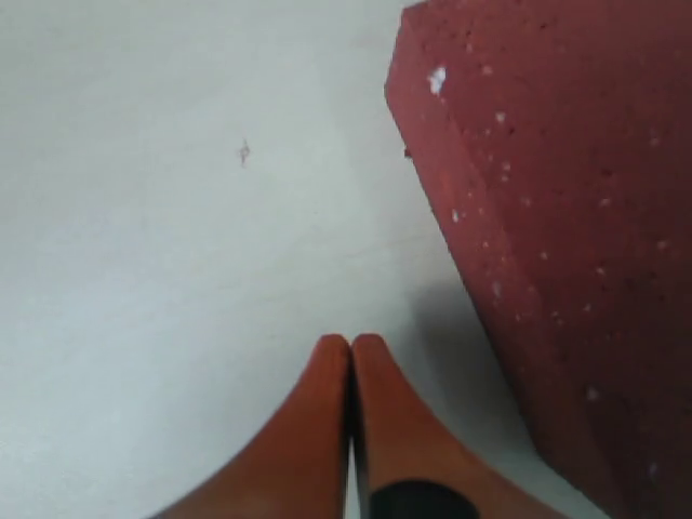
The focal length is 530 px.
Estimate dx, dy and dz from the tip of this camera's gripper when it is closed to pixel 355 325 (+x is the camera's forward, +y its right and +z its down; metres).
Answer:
(0.036, 0.001, -0.005)

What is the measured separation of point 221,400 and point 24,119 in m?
0.10

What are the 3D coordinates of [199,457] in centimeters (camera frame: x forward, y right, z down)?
(14.9, -4.0, 6.2)

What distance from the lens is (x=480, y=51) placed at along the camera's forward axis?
0.372 ft

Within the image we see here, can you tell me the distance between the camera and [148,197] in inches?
6.30

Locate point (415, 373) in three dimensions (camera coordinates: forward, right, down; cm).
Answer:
(15.3, 2.0, 4.0)

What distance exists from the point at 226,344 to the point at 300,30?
9.9 centimetres

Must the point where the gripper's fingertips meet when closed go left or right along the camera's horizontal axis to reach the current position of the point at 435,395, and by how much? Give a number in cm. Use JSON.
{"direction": "right", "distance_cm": 2.4}

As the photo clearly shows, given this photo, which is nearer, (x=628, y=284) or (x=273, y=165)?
(x=628, y=284)

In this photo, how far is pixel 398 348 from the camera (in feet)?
0.51

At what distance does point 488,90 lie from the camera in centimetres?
11.2

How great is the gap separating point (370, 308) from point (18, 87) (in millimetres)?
127

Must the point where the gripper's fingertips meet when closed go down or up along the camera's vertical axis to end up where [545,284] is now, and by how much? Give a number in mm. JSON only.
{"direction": "up", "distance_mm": 22}

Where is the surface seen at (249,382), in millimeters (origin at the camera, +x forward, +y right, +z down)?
(152, -27, 42)

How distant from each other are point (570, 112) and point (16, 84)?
0.16 m

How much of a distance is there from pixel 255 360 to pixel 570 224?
93 millimetres

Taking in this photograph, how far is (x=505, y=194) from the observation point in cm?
10.9

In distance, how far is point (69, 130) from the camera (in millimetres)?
163

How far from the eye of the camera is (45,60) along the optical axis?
0.17m

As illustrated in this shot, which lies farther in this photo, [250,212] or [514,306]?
[250,212]

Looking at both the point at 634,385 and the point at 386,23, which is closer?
the point at 634,385

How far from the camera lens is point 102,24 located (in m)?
0.17

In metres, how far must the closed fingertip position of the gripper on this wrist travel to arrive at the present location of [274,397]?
0.04

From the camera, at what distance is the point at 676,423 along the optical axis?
100 millimetres

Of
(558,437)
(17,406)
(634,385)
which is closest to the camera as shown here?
(634,385)

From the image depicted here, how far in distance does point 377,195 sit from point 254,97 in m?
0.05

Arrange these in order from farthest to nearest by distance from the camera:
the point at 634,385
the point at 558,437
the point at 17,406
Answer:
1. the point at 17,406
2. the point at 558,437
3. the point at 634,385
